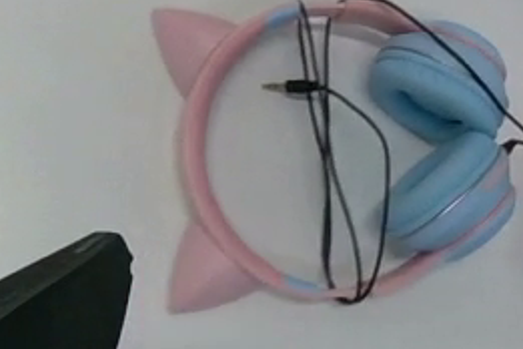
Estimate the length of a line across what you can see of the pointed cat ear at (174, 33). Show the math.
True size ≈ 3.7 cm
Endpoints: (152, 17), (205, 57)
Size in the image = √((205 - 152)² + (57 - 17)²) = 66 px
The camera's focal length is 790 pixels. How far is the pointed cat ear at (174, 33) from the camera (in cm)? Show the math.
Distance from the camera = focal length × true size / size in the image = 790 × 3.7 / 66 = 44.3 cm
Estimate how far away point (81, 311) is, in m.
0.13
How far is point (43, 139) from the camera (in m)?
0.41
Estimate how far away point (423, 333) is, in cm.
50.3
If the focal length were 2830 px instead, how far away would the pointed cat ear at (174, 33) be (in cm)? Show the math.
Distance from the camera = focal length × true size / size in the image = 2830 × 3.7 / 66 = 158.7 cm
